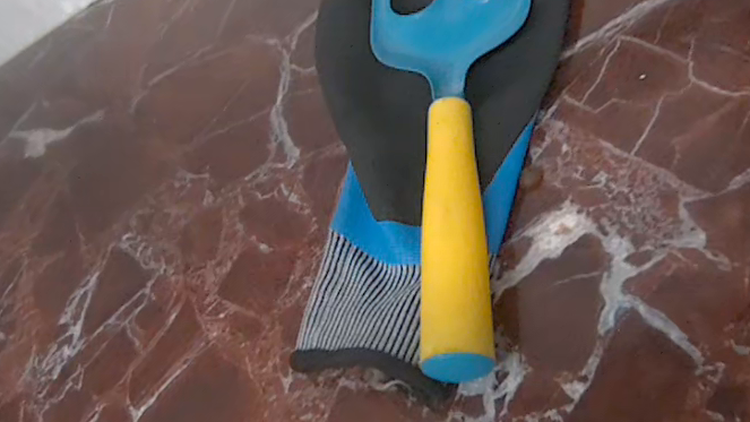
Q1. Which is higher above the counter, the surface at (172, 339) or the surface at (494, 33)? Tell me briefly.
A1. It's the surface at (494, 33).

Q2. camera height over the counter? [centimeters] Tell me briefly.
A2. It's 24.5 cm up.

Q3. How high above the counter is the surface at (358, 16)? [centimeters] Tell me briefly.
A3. It's 3.0 cm up.

